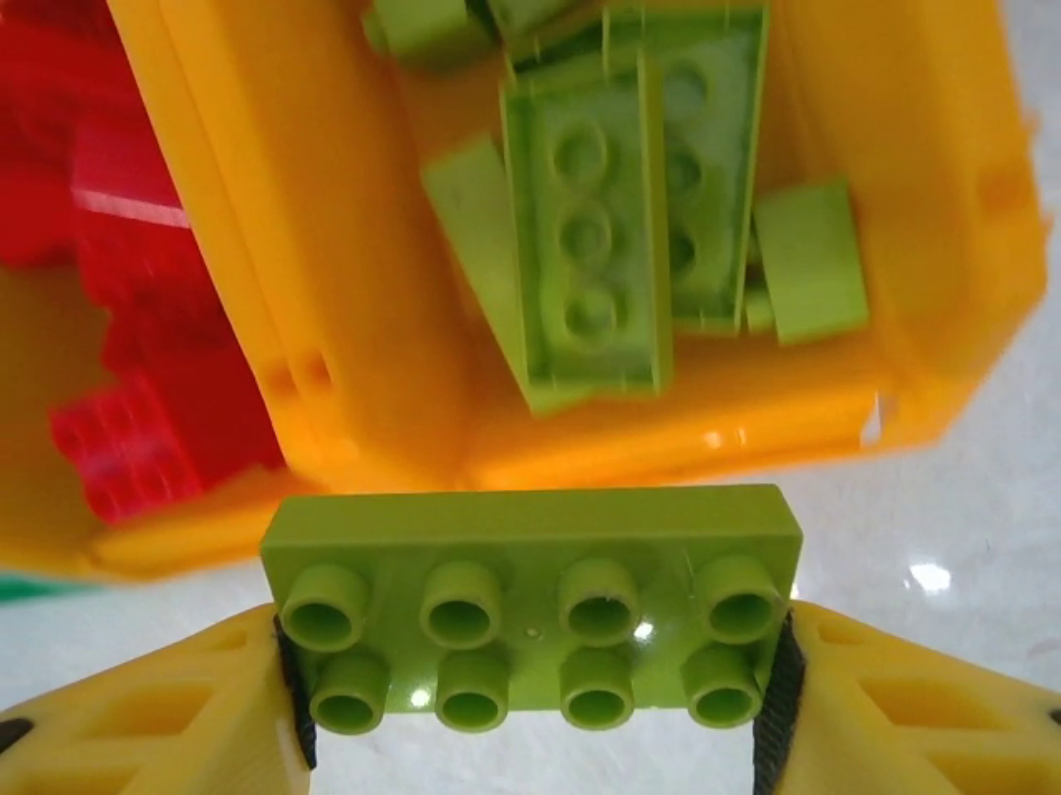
Estimate the actual length of the lime green lego located at column 594, row 605. No need to be exact.
6cm
Depth estimate for the lime green lego located at column 594, row 605, please. No need to be exact.
8cm
